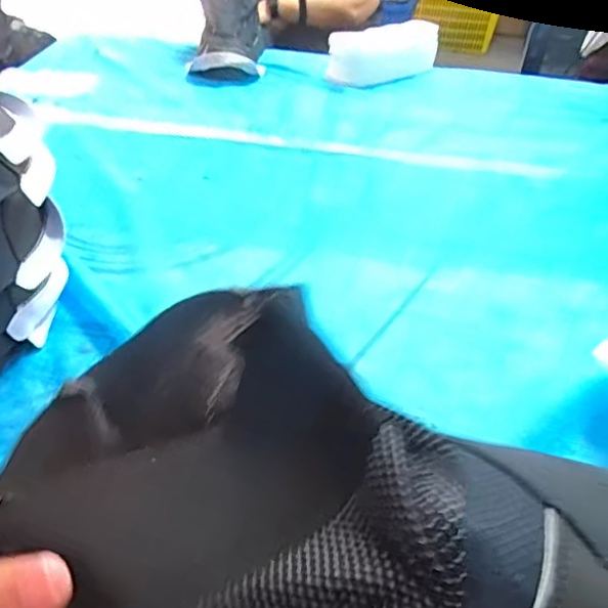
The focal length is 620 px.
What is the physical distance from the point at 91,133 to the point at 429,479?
0.984 metres

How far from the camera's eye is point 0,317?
58.0cm

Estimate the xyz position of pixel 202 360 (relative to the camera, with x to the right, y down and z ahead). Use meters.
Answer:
(-0.048, 0.027, 0.288)

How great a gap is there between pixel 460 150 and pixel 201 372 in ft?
2.968

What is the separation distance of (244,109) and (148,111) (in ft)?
0.578

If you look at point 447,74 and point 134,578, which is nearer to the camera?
point 134,578

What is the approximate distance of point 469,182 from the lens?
971 millimetres

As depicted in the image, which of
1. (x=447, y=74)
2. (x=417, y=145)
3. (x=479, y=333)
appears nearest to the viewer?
(x=479, y=333)

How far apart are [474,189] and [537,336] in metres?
0.356

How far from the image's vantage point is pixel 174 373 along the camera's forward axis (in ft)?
0.997

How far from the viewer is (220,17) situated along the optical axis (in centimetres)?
129.7

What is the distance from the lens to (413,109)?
118.9cm

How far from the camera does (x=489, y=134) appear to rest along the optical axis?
1140mm

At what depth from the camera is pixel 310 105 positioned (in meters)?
1.182

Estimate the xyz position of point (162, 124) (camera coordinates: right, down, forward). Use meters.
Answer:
(-0.249, -0.315, 1.080)

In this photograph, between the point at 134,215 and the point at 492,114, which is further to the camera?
the point at 492,114

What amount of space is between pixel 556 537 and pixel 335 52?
1261 mm

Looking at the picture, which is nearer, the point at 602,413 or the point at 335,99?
the point at 602,413

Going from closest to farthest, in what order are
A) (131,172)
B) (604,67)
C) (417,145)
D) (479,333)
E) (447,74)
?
(479,333)
(131,172)
(417,145)
(447,74)
(604,67)

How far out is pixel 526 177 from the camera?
100.3 cm

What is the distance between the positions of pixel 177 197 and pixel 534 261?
19.93 inches

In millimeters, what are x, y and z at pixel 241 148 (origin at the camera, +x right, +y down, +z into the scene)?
(-104, -256, 1015)

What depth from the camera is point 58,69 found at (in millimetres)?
1325
